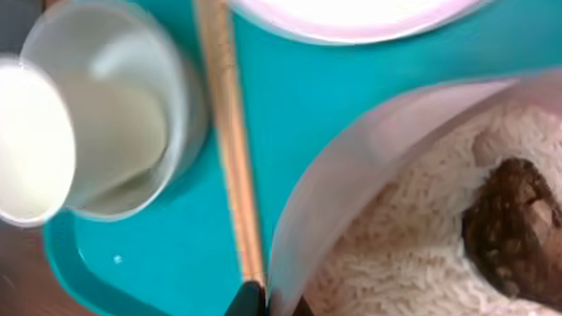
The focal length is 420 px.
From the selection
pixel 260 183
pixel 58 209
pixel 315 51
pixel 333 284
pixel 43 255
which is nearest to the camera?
pixel 333 284

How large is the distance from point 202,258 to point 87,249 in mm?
95

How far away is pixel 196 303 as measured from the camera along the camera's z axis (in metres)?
0.273

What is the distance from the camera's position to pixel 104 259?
29.4cm

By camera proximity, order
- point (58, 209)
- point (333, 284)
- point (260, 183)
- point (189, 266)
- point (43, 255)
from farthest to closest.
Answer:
point (43, 255) > point (189, 266) > point (260, 183) > point (58, 209) > point (333, 284)

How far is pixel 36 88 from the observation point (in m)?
0.177

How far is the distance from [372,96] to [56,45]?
0.617 ft

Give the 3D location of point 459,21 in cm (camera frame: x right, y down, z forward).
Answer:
(8.5, -6.5, 20.2)

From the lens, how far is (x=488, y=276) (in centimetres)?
14.0

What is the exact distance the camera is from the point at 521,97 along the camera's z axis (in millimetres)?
121

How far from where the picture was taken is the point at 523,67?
19.6 centimetres

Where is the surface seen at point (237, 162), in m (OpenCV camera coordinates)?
(-0.026, 0.003, 0.247)

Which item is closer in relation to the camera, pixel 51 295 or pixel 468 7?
pixel 468 7

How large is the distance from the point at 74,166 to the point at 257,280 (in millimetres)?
124

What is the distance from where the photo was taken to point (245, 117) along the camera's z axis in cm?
24.4

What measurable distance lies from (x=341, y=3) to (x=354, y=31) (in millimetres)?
16

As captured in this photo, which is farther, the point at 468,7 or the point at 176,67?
the point at 176,67

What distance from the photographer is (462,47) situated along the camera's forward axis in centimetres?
20.2

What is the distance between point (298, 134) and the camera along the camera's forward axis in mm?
235

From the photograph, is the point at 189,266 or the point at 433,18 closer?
the point at 433,18

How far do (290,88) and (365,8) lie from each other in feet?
0.188

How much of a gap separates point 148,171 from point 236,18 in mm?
99

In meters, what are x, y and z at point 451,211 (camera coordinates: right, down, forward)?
(0.054, 0.017, 0.135)
